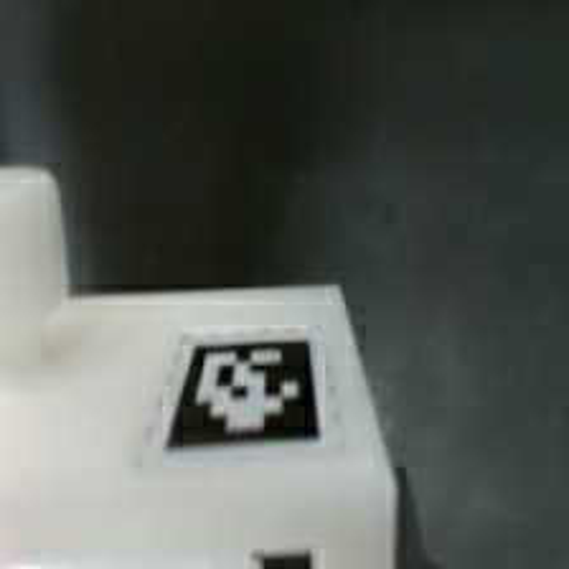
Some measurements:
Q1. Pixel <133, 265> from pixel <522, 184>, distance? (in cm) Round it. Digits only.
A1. 12

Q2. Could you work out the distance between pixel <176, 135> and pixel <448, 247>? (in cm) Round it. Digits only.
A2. 9

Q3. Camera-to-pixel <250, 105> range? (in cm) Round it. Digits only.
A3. 12

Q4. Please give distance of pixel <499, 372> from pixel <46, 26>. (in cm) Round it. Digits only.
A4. 15

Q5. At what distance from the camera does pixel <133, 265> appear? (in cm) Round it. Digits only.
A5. 13

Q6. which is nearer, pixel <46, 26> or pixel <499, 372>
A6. pixel <46, 26>

